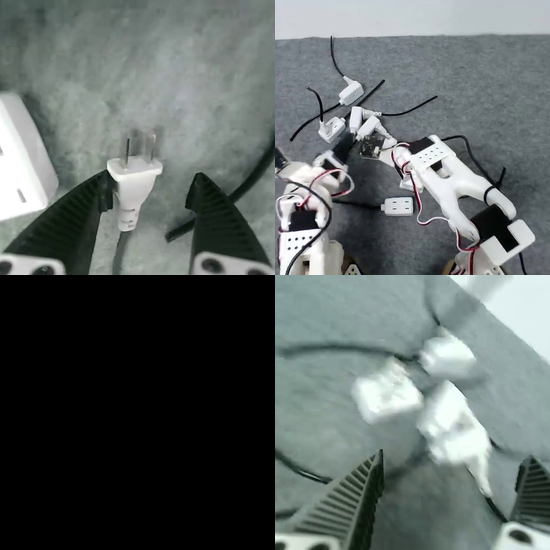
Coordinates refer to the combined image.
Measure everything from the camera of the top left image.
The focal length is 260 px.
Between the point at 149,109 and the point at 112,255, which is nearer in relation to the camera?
the point at 149,109

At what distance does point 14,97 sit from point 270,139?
116 mm

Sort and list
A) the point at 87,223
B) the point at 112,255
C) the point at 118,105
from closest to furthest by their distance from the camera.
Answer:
1. the point at 87,223
2. the point at 118,105
3. the point at 112,255

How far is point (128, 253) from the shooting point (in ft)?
0.491

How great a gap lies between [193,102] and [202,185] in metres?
0.037

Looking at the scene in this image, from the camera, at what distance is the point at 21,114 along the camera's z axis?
0.105 m

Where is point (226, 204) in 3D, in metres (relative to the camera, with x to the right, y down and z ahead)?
(0.035, 0.026, 0.102)

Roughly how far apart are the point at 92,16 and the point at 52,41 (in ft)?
0.062

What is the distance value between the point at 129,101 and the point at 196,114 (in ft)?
0.103

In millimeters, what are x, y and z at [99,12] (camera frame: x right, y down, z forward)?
(-14, -48, 99)

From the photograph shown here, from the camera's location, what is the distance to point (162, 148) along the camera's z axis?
0.408 ft

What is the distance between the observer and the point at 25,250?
3.06 inches

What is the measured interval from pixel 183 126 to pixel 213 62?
0.030 meters

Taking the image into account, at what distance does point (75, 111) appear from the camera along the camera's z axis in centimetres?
11.5

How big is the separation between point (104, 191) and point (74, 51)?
6.0 centimetres

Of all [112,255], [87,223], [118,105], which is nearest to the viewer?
[87,223]

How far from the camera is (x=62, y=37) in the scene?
0.102 m

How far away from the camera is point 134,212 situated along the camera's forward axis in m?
0.122

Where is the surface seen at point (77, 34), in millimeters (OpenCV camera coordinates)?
(-24, -41, 102)

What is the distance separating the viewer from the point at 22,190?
10.5 cm

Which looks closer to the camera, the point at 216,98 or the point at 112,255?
the point at 216,98

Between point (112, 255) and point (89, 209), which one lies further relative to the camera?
point (112, 255)

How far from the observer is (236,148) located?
12.6 cm
